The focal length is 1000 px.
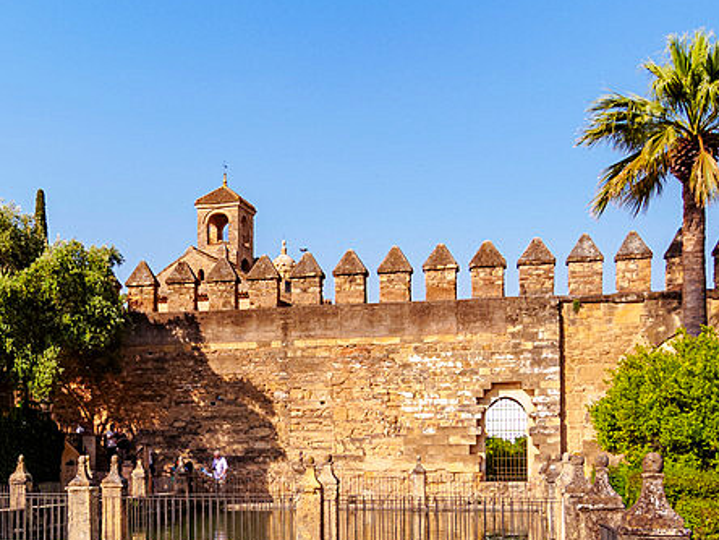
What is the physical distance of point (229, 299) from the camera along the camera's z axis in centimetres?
2695

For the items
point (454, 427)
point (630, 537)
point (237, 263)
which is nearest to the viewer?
point (630, 537)

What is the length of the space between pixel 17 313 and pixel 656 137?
13.9m

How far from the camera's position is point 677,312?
2425 cm

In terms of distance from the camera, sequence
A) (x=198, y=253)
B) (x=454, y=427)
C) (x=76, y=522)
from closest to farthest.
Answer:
(x=76, y=522), (x=454, y=427), (x=198, y=253)

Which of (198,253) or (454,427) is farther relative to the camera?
(198,253)

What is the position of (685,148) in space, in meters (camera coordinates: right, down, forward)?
(6.34, -2.32, 21.49)

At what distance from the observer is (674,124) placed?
21331 mm

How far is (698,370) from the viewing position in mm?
14434

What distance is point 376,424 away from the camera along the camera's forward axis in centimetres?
2559

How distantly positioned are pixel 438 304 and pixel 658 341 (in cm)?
506

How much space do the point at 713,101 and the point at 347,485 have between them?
11.7 m

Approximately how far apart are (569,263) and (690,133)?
15.1 ft

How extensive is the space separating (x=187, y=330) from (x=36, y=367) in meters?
5.51

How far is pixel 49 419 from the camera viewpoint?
25.6 metres

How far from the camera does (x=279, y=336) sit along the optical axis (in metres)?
26.3

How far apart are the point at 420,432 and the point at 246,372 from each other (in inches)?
189

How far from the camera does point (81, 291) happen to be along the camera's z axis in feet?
76.4

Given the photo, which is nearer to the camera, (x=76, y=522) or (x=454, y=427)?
(x=76, y=522)

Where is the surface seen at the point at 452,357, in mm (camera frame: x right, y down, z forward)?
(2241, 2210, 25316)

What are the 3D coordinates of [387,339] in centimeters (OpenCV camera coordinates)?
(67, 179, 2562)

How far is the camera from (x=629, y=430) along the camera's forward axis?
1492 centimetres

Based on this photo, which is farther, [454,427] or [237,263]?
[237,263]
